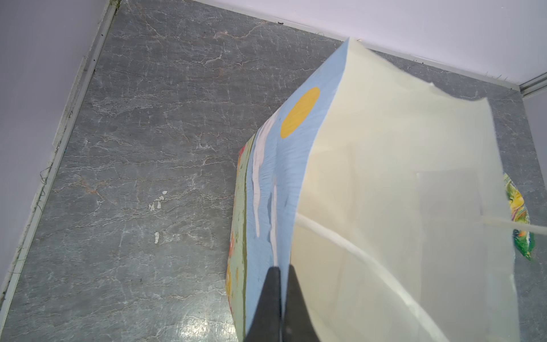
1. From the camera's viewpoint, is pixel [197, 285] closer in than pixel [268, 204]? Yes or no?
no
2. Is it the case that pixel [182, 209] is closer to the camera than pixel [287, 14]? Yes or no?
yes
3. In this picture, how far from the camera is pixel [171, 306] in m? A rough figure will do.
0.30m
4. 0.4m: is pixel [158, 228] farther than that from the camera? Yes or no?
no
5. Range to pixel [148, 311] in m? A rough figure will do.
0.29m
